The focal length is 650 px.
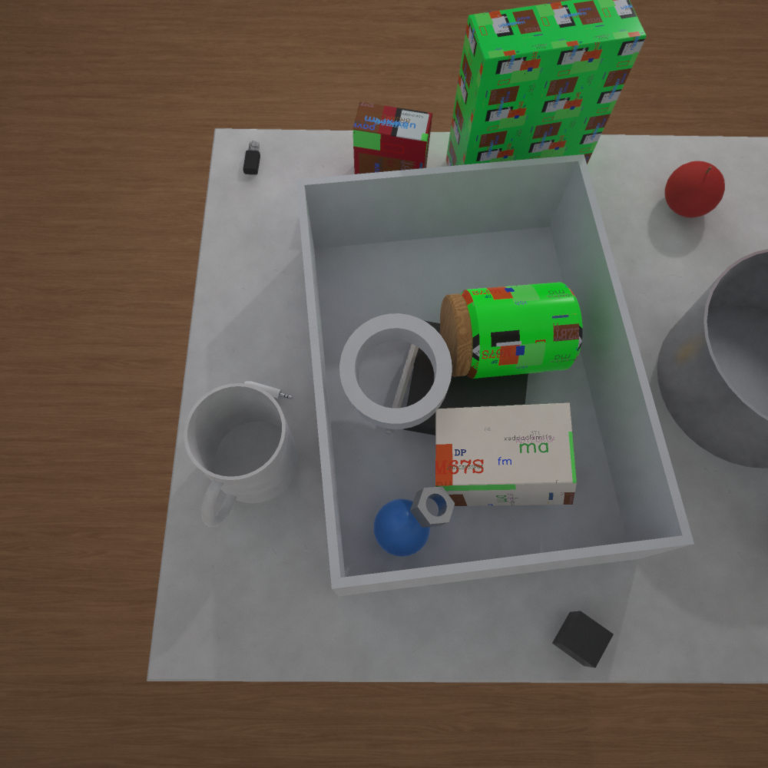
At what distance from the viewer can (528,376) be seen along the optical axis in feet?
2.330

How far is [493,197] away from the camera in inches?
28.03

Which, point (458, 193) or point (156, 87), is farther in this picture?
point (156, 87)

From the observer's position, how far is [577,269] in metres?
0.704

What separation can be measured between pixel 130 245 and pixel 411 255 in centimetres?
127.4

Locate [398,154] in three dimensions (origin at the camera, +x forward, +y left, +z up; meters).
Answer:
(0.737, -0.017, 0.261)

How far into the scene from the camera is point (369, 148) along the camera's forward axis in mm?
737

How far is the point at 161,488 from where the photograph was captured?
1.544 meters

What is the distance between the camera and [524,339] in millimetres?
607

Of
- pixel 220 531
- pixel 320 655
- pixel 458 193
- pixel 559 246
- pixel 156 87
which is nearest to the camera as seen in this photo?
pixel 320 655

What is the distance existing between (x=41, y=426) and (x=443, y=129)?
4.557 feet

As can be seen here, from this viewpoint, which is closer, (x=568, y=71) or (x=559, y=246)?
(x=568, y=71)

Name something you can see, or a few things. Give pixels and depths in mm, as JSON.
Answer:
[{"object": "plug", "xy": [252, 159], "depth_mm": 798}, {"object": "jar", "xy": [511, 329], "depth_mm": 604}]

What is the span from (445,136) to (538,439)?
0.452 m

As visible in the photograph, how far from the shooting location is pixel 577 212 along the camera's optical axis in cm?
68.8

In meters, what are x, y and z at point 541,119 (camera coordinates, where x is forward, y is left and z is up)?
(0.695, -0.169, 0.285)

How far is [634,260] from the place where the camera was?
0.768 metres

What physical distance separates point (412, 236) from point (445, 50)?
1576mm
